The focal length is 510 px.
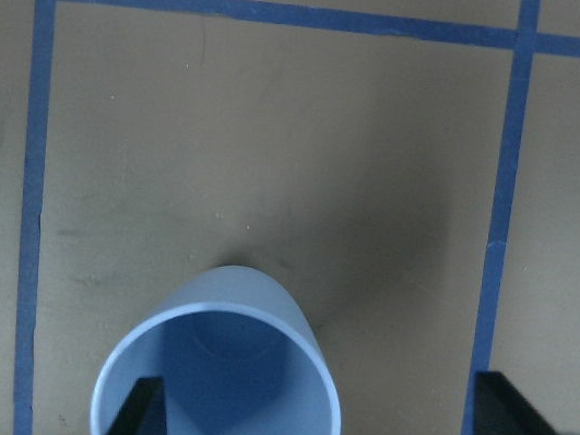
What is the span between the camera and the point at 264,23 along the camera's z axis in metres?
0.242

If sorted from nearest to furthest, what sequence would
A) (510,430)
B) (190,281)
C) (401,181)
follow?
(510,430)
(190,281)
(401,181)

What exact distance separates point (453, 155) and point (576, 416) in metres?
0.156

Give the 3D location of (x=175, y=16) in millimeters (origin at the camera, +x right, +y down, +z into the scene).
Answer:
(-55, -96, 239)

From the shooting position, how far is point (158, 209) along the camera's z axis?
25.2 centimetres

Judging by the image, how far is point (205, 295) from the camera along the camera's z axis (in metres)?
0.171

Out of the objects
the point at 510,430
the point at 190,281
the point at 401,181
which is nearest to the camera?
the point at 510,430

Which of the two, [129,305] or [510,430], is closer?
[510,430]

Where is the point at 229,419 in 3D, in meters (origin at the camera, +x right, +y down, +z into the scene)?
(-0.026, 0.087, 0.221)

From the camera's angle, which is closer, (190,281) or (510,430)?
(510,430)

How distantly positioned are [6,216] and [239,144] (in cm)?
12.2

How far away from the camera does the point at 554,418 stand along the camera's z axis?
0.901ft

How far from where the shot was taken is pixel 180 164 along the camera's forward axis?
0.249m

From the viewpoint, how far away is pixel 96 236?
25.2 centimetres

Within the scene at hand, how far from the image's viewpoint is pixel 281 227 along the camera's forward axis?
255 mm

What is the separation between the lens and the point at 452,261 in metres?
0.261

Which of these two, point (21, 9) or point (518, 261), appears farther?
point (518, 261)

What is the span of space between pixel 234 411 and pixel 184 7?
0.620 feet

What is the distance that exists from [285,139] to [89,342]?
145 mm

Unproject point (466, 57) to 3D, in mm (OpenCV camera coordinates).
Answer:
(86, -78, 247)

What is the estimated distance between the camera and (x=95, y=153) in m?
0.247

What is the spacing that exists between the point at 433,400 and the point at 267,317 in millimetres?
155

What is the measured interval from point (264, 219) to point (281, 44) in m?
0.086
